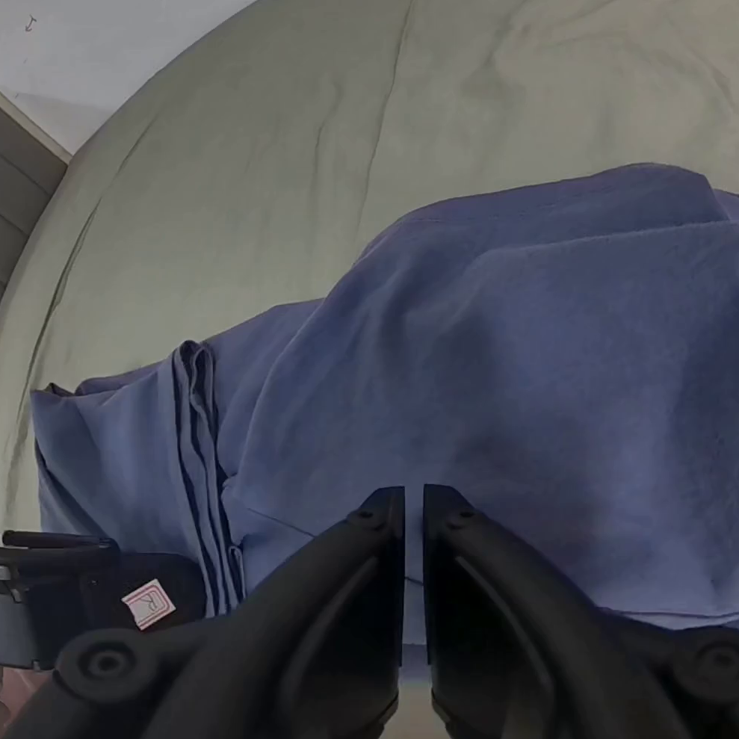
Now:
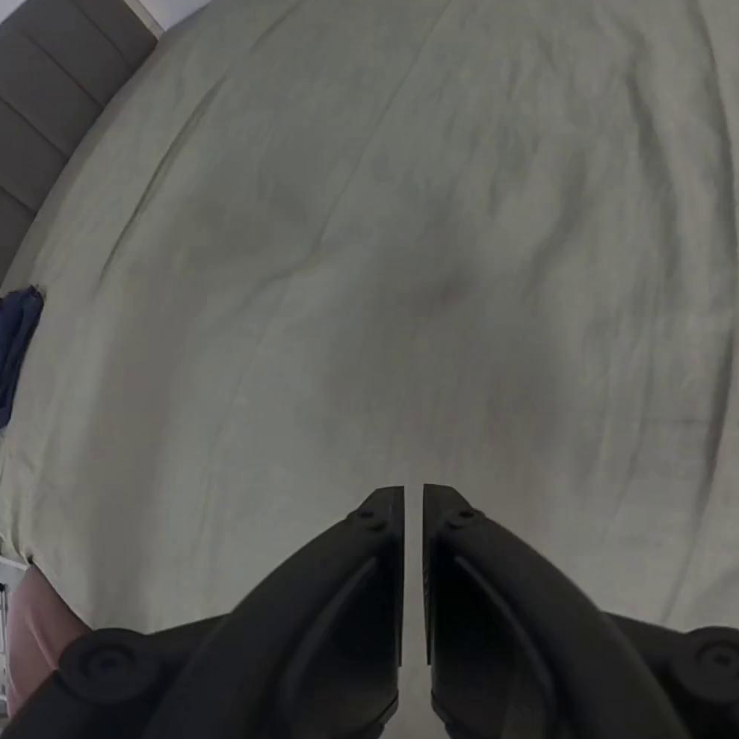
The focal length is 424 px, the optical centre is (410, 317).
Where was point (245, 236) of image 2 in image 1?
[97, 323]
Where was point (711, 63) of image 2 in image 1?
[395, 78]
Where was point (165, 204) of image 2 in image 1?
[61, 311]
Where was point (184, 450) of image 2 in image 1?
hidden
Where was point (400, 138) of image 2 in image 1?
[178, 227]
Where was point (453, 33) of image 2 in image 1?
[227, 128]
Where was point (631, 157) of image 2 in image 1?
[301, 191]
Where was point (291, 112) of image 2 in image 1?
[129, 222]
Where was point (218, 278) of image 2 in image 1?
[84, 356]
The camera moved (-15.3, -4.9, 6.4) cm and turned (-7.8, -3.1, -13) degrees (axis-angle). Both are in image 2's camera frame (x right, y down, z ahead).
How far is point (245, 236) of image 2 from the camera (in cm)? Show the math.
Same point in image 1: (97, 323)
Lens distortion: too large to triangulate
Depth ≈ 28.0 cm
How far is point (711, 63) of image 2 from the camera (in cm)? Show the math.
Same point in image 1: (395, 78)
Lens distortion: too large to triangulate
Depth ≈ 20.5 cm
